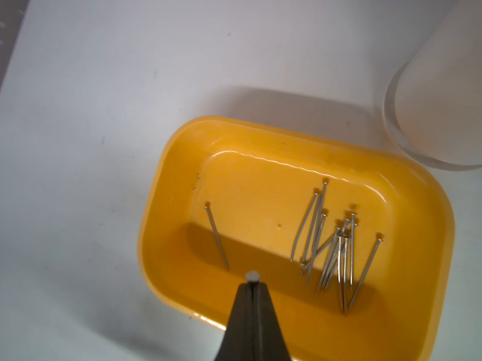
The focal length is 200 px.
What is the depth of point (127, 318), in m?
0.25
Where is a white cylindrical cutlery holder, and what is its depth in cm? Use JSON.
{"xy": [462, 94], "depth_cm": 12.3}
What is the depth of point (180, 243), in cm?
23.3
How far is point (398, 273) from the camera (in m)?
0.19
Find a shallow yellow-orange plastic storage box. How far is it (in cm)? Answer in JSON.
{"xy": [168, 219], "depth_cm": 21.4}
